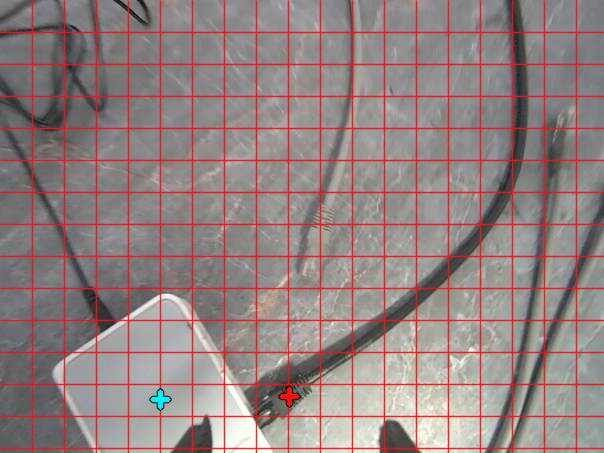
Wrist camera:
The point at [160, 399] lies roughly 0.099 meters from the fingertips.
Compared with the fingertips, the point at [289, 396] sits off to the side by 0.003 meters to the right.
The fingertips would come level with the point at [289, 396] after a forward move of 0.070 meters.
